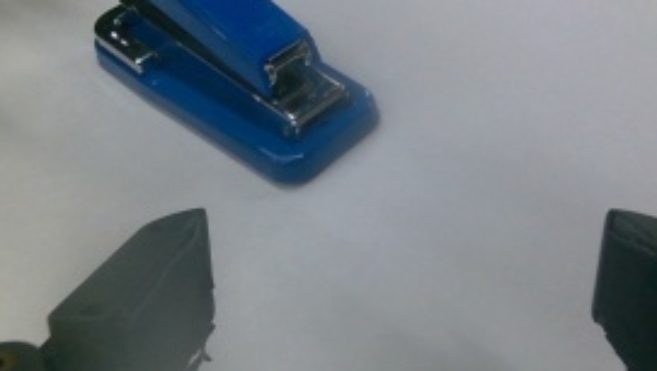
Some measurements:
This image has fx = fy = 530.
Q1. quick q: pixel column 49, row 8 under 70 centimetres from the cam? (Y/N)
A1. Y

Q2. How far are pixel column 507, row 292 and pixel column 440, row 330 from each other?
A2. 2.3 centimetres

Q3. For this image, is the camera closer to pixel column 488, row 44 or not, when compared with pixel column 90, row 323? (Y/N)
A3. N

